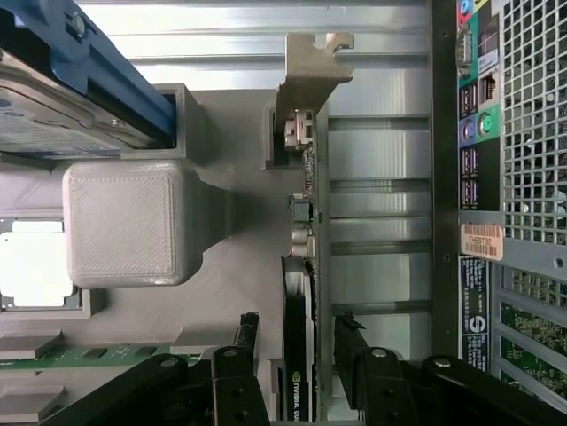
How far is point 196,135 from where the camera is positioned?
0.195 m

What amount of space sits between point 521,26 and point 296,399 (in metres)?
0.187

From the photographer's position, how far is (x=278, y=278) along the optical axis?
8.66 inches

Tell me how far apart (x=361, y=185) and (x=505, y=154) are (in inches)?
3.23

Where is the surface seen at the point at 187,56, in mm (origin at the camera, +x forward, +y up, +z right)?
(219, 101, -60)

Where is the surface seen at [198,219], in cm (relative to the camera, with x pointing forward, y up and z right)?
(8.9, -0.1, -2.1)

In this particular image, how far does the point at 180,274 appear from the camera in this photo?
0.259 ft

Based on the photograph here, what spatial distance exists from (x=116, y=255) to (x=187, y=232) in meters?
0.016

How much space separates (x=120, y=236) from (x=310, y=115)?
0.286ft

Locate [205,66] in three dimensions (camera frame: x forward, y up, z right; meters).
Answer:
(0.219, 0.095, -0.049)

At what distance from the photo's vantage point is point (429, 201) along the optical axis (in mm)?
216

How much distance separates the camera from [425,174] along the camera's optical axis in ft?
0.734

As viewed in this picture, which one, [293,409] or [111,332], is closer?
[293,409]

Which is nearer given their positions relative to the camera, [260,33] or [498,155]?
[498,155]

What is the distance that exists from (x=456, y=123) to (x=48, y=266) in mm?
251

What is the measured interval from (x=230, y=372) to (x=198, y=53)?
0.643 feet

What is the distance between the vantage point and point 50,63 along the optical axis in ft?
0.276

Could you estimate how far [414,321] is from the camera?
0.227 metres

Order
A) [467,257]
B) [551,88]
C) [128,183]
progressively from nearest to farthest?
[128,183] < [551,88] < [467,257]

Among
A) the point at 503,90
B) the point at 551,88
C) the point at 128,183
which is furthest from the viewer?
the point at 503,90

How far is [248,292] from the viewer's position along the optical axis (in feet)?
0.721

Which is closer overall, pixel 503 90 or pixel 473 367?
pixel 473 367

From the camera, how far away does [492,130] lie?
6.81 inches
